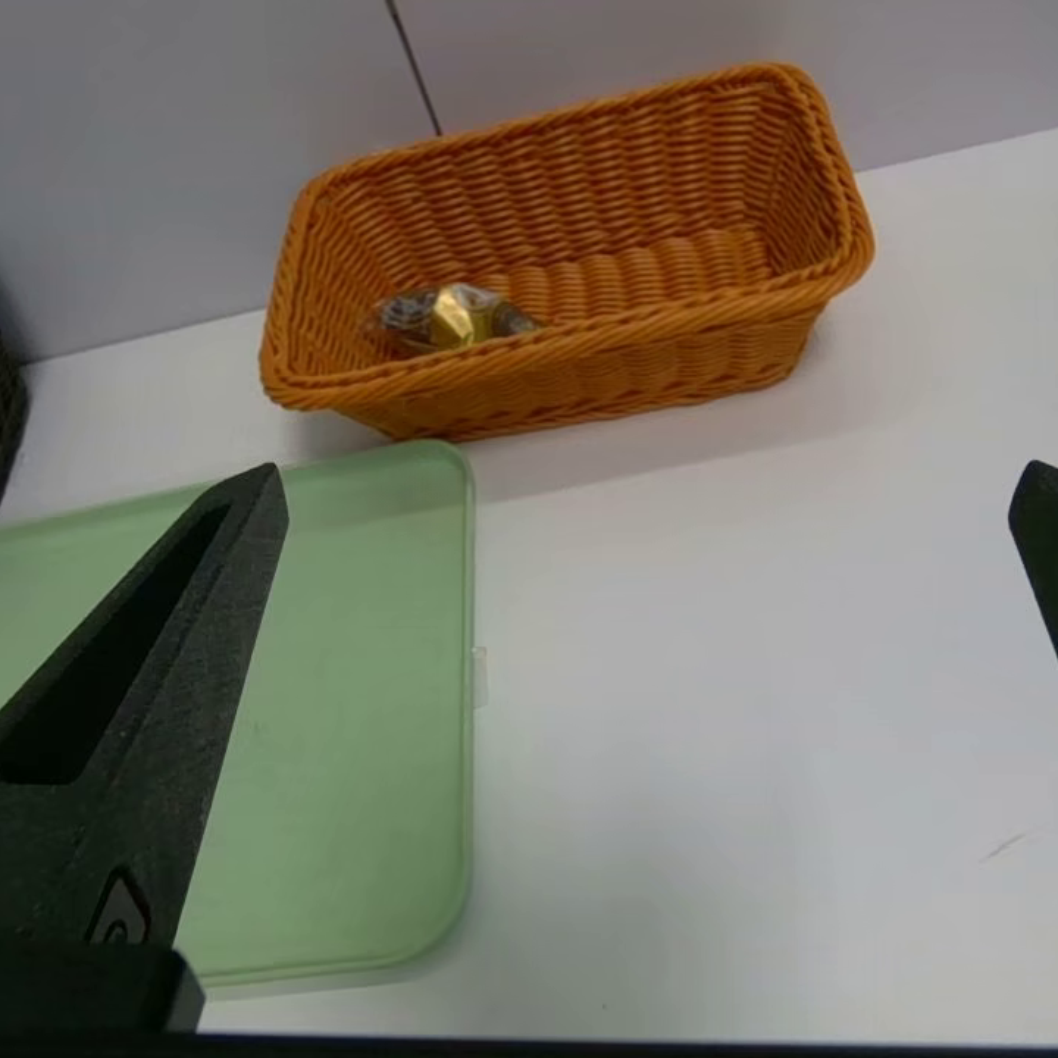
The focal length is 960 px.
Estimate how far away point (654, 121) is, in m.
0.529
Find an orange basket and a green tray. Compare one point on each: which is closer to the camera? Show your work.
Orange basket: pixel (650, 210), depth ~ 55.8 cm
Green tray: pixel (337, 839), depth ~ 40.1 cm
Depths: 40.1 < 55.8
Closer: green tray
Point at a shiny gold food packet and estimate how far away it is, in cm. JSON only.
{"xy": [441, 318], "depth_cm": 52.0}
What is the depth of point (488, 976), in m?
0.357
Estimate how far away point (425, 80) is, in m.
0.523
